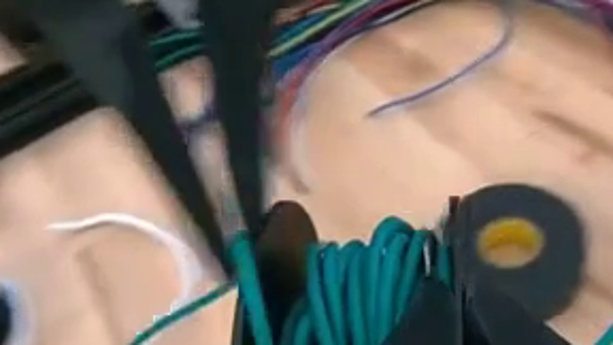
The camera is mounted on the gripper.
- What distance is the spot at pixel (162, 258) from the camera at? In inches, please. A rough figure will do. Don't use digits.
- sixteen inches
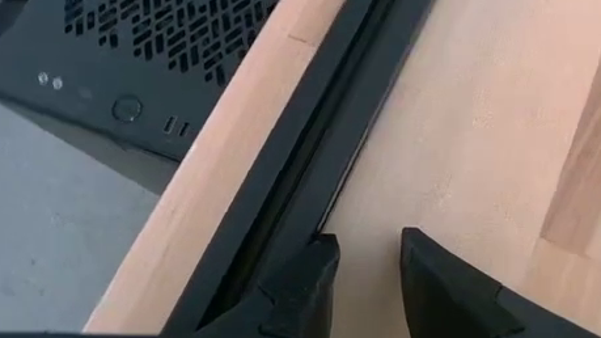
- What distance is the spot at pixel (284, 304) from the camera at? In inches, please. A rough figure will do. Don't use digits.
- three inches
